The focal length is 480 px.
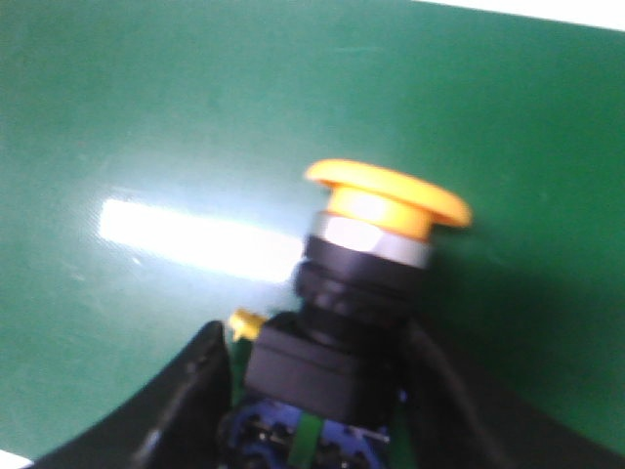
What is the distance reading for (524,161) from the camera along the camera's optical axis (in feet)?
0.433

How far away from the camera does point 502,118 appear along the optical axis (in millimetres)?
134

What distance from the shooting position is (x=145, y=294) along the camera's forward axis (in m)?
0.139

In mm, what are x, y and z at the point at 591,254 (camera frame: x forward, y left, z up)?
(127, -74, -8)

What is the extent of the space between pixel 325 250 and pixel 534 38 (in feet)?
0.294

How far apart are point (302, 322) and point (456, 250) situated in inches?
2.08

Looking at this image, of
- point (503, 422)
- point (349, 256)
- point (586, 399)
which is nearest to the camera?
point (503, 422)

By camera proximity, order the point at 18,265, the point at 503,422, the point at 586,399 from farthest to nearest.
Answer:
the point at 18,265 > the point at 586,399 > the point at 503,422

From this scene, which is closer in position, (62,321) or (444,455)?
(444,455)

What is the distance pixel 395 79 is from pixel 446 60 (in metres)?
0.015

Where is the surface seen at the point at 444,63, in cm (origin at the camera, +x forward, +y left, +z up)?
(13.7, -3.8, 4.5)

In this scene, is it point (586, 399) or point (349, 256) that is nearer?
point (349, 256)

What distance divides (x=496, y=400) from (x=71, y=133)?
0.444 feet

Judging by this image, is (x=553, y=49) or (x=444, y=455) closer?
(x=444, y=455)

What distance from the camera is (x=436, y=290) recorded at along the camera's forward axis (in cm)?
13.1

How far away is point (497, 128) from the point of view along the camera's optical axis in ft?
0.438

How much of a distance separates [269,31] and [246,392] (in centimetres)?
10.1

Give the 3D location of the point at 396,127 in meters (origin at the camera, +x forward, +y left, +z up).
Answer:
(0.137, -0.025, 0.027)

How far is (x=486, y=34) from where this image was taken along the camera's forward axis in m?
0.137

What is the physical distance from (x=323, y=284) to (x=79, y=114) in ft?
0.326

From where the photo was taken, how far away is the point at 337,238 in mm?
97

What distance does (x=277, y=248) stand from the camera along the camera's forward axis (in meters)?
0.136

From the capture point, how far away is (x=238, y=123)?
142mm
